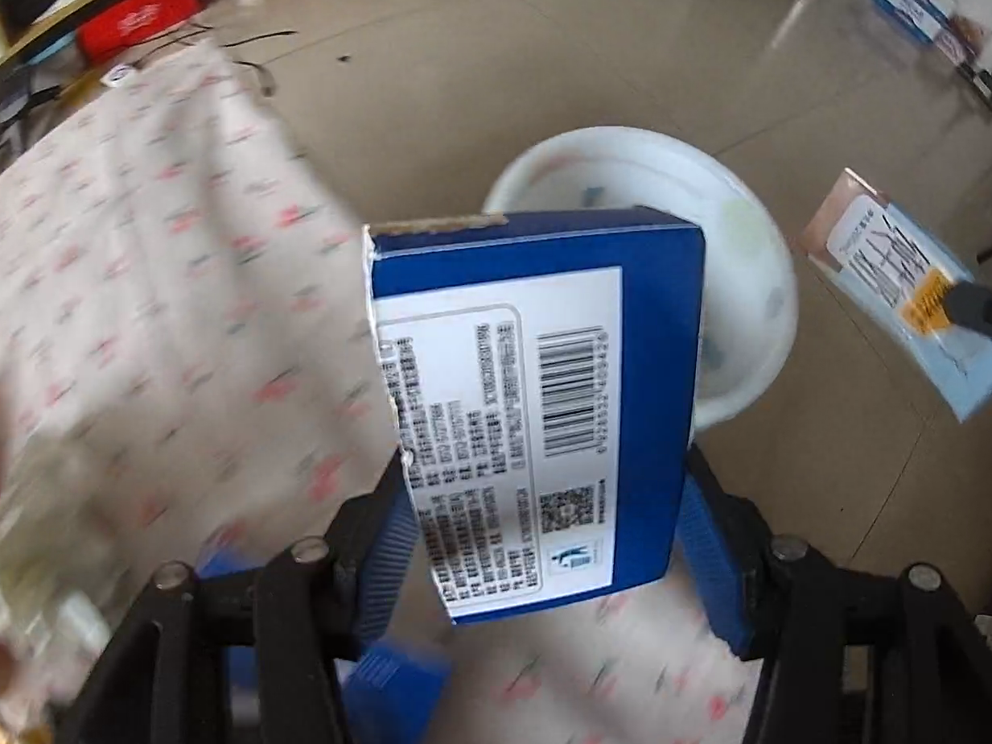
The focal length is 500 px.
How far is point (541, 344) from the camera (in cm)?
8.4
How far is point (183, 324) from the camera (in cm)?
17.5
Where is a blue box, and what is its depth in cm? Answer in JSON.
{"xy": [537, 341], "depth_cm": 8.4}
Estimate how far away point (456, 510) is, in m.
0.094
